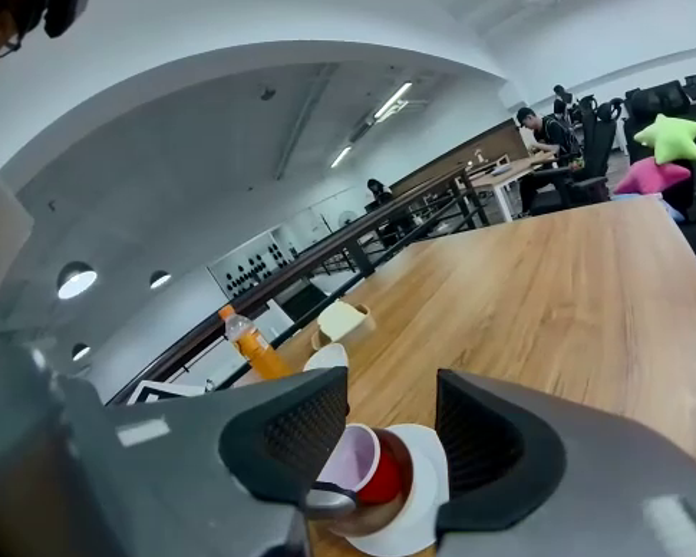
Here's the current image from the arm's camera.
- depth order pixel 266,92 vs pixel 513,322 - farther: pixel 266,92
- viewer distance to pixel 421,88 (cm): 390.0
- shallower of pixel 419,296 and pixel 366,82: pixel 419,296
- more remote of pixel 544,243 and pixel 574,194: pixel 574,194
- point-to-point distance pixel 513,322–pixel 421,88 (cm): 602.0
